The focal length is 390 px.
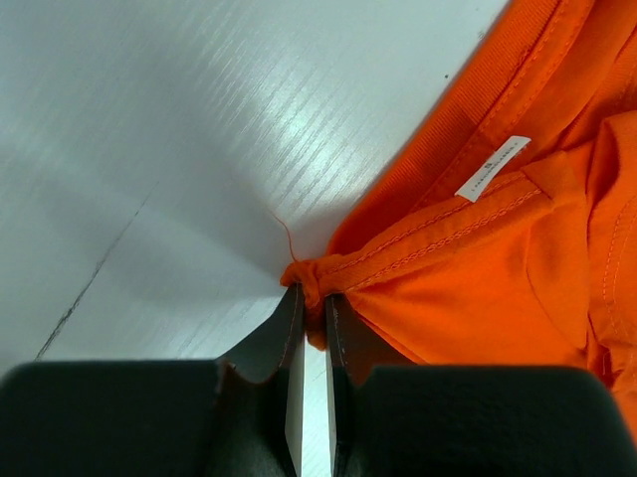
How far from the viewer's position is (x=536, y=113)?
13.6cm

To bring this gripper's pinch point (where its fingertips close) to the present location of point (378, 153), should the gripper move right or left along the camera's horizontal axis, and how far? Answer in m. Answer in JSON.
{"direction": "right", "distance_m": 0.025}

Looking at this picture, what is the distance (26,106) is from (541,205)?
16.3 centimetres

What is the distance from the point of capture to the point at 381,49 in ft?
0.399

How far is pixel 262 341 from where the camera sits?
90 mm

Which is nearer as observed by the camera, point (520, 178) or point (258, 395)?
point (258, 395)

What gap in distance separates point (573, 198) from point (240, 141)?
0.400 feet

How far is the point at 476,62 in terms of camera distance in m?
0.130

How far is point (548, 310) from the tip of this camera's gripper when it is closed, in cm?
10.7

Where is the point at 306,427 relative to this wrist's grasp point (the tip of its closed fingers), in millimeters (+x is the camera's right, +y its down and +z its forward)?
(-1, 66, 31)

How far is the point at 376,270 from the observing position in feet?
0.447

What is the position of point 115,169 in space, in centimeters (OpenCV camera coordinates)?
(-6.0, -2.5, 11.9)

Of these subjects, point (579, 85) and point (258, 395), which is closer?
point (258, 395)

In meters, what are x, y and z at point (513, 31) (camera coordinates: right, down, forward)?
(0.068, -0.074, 0.127)

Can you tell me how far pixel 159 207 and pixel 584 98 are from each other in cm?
15.3

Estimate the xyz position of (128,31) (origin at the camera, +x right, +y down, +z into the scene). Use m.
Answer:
(-0.050, -0.060, 0.105)

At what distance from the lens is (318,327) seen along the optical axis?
13.8cm

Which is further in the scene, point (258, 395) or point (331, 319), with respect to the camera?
point (331, 319)

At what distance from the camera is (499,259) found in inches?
5.92

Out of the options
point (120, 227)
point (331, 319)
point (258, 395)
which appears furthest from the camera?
point (120, 227)

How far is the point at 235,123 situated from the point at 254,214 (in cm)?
3.1

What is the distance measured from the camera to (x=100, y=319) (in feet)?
0.452

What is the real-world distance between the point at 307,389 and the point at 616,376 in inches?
6.08

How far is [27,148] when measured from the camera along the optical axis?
111mm

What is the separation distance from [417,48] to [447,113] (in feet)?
0.081

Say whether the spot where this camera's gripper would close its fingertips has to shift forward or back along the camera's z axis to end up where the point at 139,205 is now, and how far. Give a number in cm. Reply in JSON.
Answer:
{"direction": "back", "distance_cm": 2.5}

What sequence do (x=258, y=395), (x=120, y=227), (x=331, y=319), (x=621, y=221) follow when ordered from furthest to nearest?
(x=621, y=221) → (x=120, y=227) → (x=331, y=319) → (x=258, y=395)
